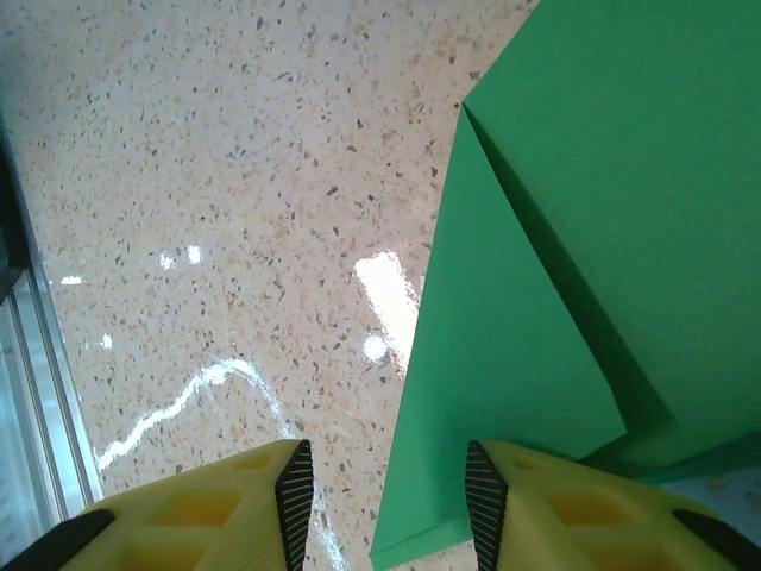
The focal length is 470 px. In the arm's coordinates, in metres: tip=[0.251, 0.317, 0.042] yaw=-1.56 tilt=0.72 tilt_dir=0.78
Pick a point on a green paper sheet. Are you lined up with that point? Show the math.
Green paper sheet: pixel (503, 368)
Where the gripper would land if it went straight down: (430, 440)
Gap right in the image ≈ 0.018 m
Gap up in the image ≈ 0.019 m
Image right, in the arm's axes = (cos(yaw), sin(yaw)) = (cos(-1.56), sin(-1.56)) = (0.011, -1.000)
Image up, in the arm's axes = (-sin(yaw), cos(yaw)) = (1.000, 0.011)
Move = gap right × image right + gap up × image up = 0.018 × (0.011, -1.000) + 0.019 × (1.000, 0.011) = (0.019, -0.018) m
Target = tip + move = (0.251, 0.317) + (0.019, -0.018) = (0.270, 0.299) m
Distance to move = √(0.019² + (-0.018)²) = 0.026 m
Lined up (within 0.02 m)? 0.026 ≥ 0.02, so no
